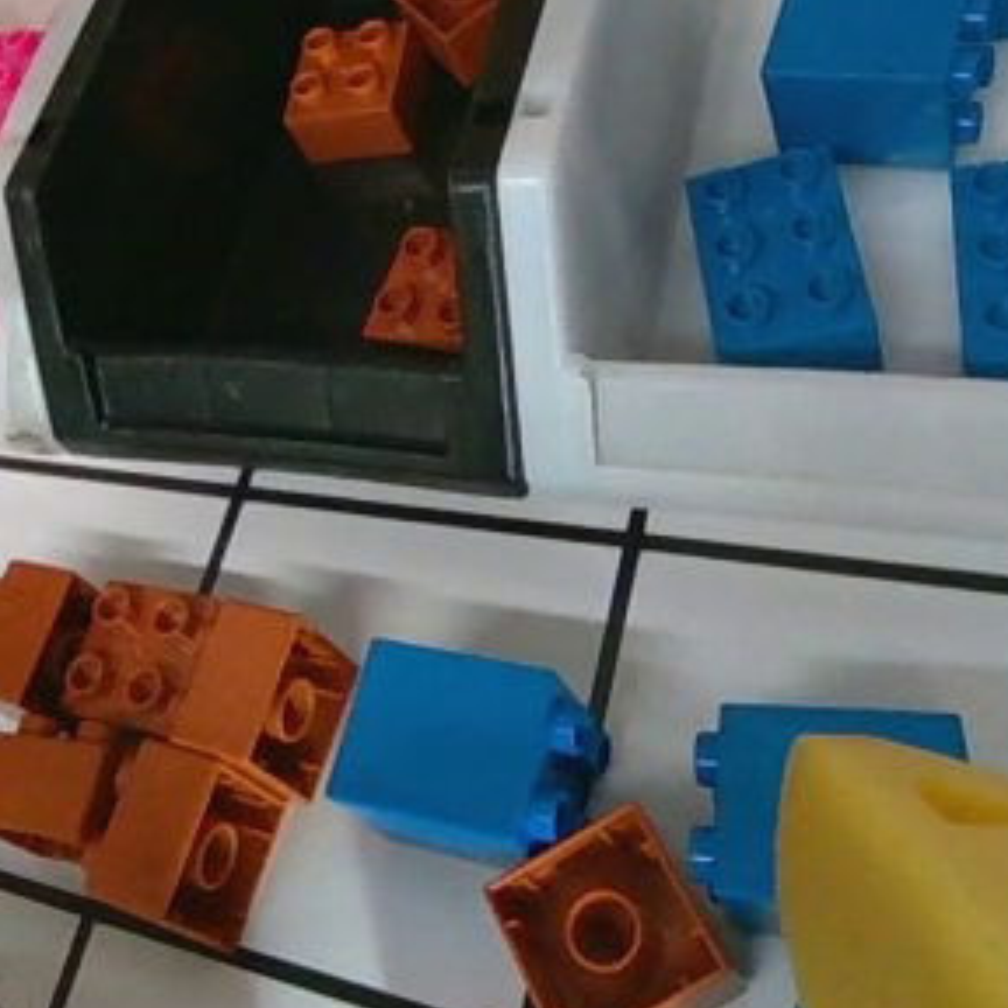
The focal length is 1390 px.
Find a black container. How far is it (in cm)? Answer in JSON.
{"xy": [264, 386], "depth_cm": 30.4}
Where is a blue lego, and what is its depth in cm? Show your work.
Location: (467, 750)
Edges: (349, 725), (587, 781)
Apparent span = √((587 − 349)² + (781 − 725)²) = 244 px
Real span ≈ 4.6 cm
Depth = focal length × real span ÷ apparent span = 1390 × 4.6 ÷ 244 = 26.2 cm
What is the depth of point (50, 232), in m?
0.32
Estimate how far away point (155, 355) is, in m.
0.32
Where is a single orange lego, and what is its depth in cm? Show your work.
Location: (610, 936)
Edges: (526, 990), (698, 890)
Apparent span = √((698 − 526)² + (990 − 890)²) = 199 px
Real span ≈ 3.4 cm
Depth = focal length × real span ÷ apparent span = 1390 × 3.4 ÷ 199 = 23.7 cm
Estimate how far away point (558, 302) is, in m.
0.26
